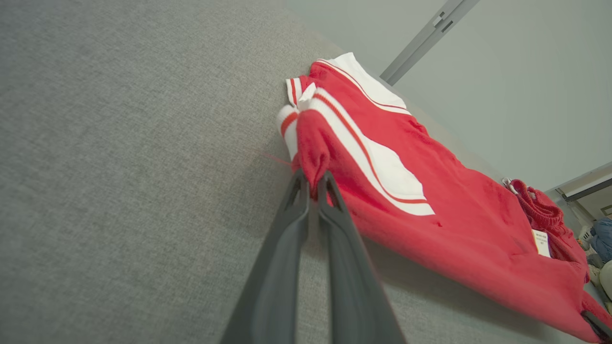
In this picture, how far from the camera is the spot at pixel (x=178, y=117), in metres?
around 0.148 m
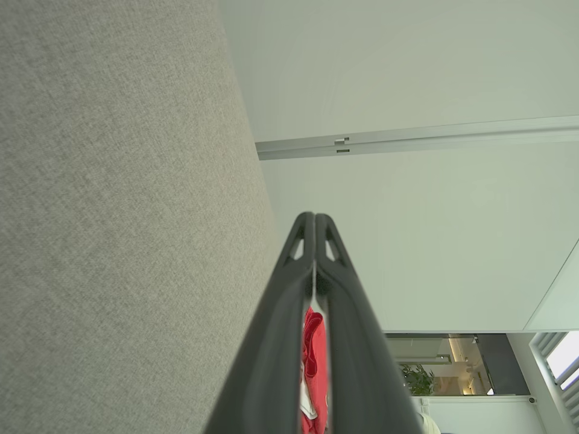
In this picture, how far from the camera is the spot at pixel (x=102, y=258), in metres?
around 0.151 m
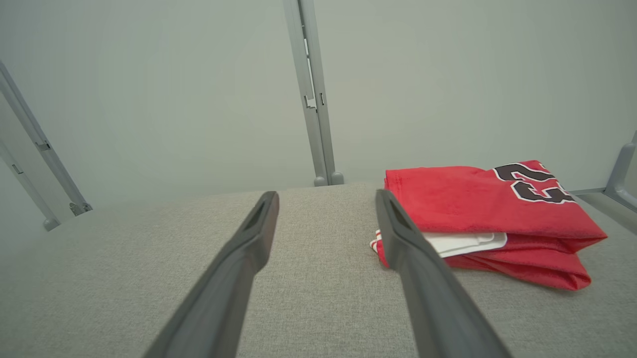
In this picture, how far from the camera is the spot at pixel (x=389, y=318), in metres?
around 0.225 m
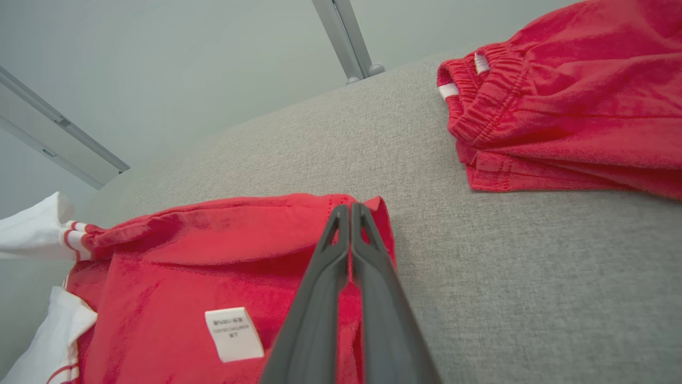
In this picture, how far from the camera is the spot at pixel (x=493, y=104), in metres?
around 0.135 m
